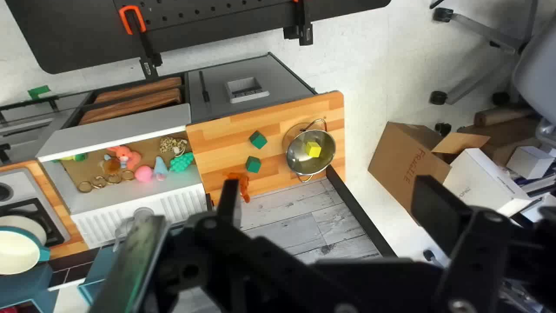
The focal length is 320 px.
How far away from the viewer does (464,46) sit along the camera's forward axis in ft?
4.355

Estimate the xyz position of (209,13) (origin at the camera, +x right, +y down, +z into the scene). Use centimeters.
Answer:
(-10.5, -22.0, 49.0)

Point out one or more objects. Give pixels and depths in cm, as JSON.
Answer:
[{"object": "light brown wooden worktop", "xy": [221, 152], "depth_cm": 78.3}, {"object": "deep green cube-shaped block", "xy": [258, 140], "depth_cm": 76.0}]

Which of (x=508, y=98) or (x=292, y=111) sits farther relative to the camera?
(x=508, y=98)

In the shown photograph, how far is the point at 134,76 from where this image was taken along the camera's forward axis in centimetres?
115.7

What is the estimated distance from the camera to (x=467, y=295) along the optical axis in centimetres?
7.2

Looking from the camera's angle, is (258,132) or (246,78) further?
(246,78)

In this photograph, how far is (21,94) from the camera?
1.097 meters

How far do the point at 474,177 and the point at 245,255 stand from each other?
1.326 metres

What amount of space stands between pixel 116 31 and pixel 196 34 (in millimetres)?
120

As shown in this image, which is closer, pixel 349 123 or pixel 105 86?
pixel 105 86

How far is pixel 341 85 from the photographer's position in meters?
1.309

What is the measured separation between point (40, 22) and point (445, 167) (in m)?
1.242

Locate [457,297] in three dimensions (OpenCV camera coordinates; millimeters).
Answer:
(41, 32, 72)

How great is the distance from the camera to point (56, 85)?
1108mm

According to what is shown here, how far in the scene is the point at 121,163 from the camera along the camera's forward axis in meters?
0.809

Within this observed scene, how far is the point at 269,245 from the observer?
94mm

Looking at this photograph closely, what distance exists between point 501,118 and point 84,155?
1665 millimetres
